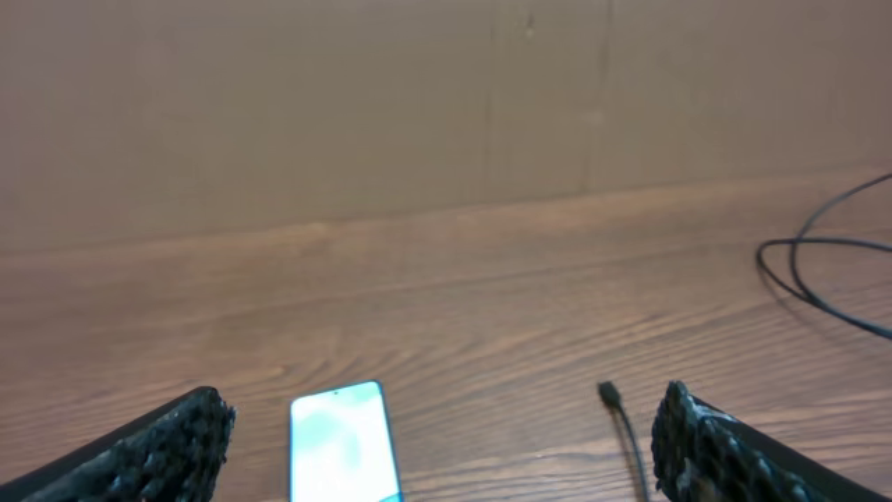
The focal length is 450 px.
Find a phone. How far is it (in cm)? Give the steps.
Location: (342, 445)
Opposite edges: (290, 441), (390, 441)
Apparent size = 390 - 290 = 100 px
True size ≈ 7.7 cm
Distance = focal length × true size / apparent size = 450 × 7.7 / 100 = 34.6 cm
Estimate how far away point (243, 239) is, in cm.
58.9
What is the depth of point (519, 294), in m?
0.484
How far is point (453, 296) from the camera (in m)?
0.485
